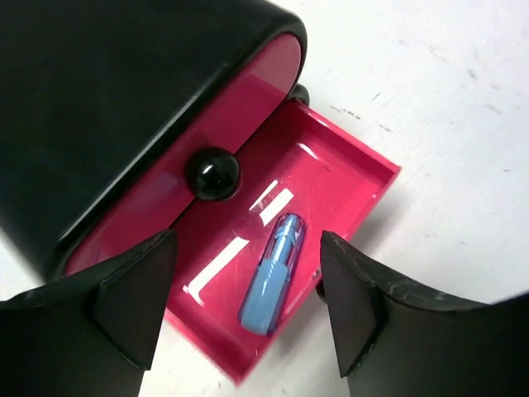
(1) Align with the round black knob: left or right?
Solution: Left.
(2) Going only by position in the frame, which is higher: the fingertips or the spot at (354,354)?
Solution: The fingertips.
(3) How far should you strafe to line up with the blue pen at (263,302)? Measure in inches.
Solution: 0.3 inches to the right.
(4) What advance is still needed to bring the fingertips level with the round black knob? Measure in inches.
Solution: 1.4 inches.
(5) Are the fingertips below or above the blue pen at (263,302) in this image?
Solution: Above.
